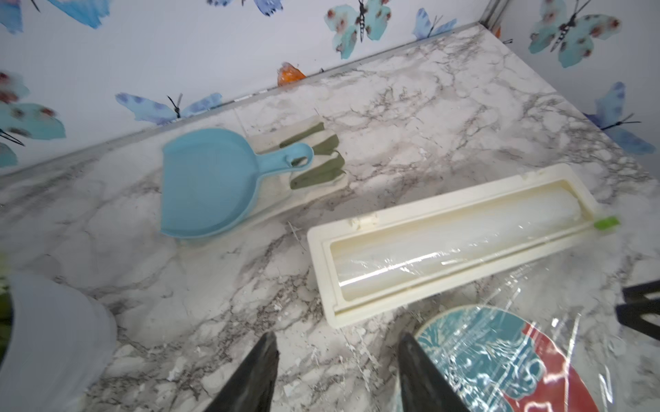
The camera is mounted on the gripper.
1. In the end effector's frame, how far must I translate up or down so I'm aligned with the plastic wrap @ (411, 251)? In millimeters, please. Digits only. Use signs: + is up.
-56
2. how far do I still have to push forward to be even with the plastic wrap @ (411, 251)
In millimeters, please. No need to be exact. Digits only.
133
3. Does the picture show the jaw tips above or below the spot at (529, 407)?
Above
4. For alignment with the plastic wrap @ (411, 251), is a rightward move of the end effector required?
Yep
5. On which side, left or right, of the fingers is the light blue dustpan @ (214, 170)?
left
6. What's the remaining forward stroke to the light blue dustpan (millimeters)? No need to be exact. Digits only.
253
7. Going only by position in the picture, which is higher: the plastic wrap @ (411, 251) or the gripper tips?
The plastic wrap @ (411, 251)
